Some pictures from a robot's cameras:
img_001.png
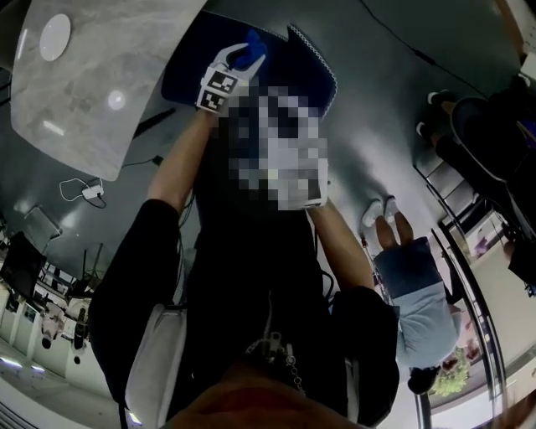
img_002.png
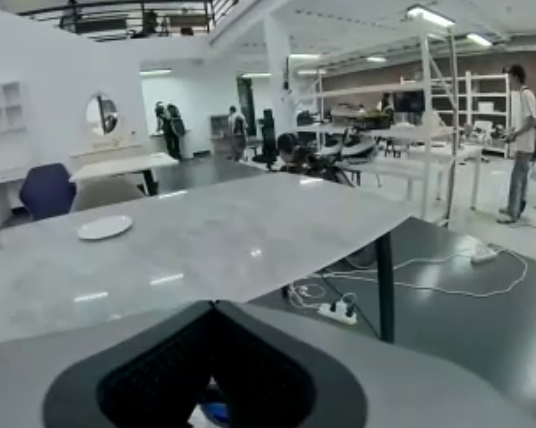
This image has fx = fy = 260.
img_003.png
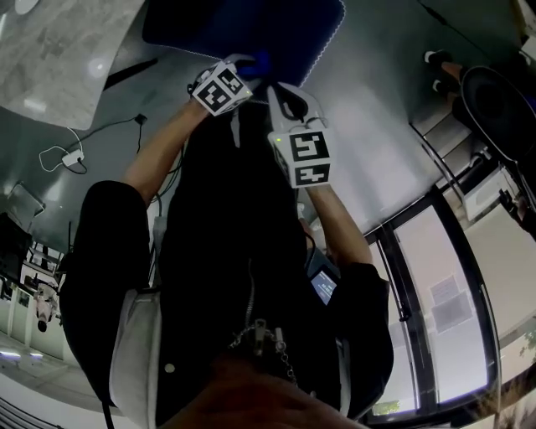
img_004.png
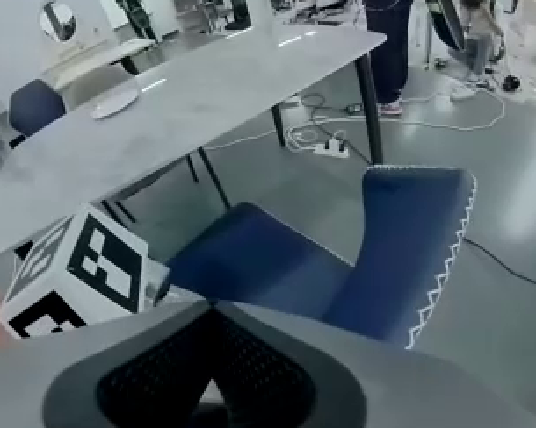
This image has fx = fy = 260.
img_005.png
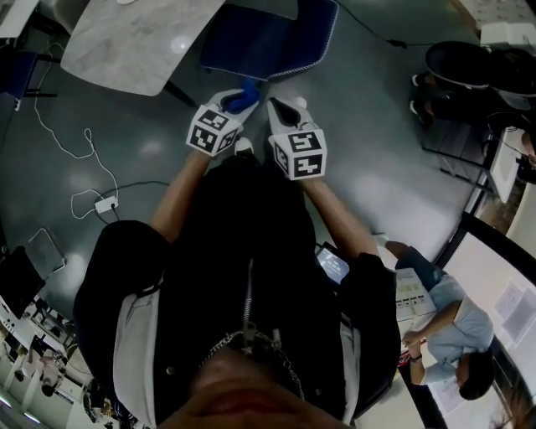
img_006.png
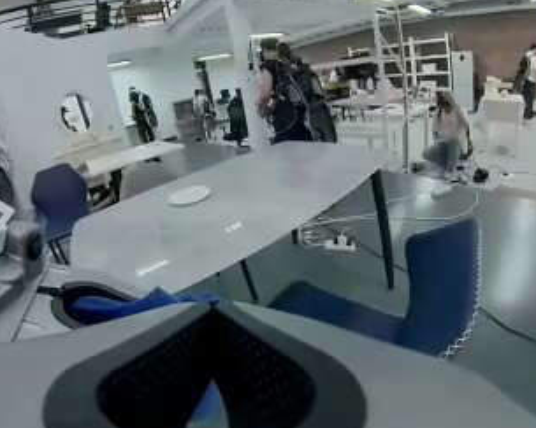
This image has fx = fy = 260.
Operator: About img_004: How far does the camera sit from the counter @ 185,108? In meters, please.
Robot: 0.52 metres
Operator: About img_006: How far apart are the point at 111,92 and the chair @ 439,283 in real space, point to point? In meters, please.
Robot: 4.15 metres
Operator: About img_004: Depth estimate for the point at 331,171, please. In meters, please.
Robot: 1.32 metres
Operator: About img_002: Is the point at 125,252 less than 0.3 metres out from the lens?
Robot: no
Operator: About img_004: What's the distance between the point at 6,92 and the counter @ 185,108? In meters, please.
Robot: 3.54 metres
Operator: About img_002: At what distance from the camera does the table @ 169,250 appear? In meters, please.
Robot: 0.52 metres
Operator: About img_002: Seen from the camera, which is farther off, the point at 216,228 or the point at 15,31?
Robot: the point at 15,31
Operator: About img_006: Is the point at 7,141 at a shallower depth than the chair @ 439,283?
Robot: no
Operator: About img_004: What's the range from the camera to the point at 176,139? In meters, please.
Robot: 0.44 metres
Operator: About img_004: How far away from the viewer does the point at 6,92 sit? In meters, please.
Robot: 2.04 metres
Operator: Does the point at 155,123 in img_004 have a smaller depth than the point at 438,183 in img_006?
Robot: yes
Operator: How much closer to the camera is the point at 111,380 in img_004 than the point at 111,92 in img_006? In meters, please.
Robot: 3.08 metres
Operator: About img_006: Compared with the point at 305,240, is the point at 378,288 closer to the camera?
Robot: yes
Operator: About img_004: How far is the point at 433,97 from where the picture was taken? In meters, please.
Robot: 1.63 metres
